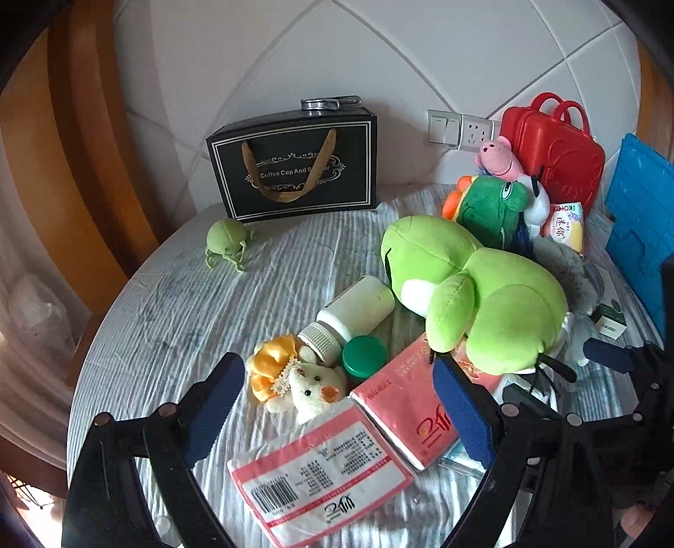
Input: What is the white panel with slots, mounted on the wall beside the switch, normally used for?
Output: Supplying power to plugged-in electrical devices
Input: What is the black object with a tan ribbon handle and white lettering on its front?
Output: A gift box
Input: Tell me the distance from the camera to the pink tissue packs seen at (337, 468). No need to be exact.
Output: 6 in or so.
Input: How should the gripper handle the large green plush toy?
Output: Grip its soft body gently but securely.
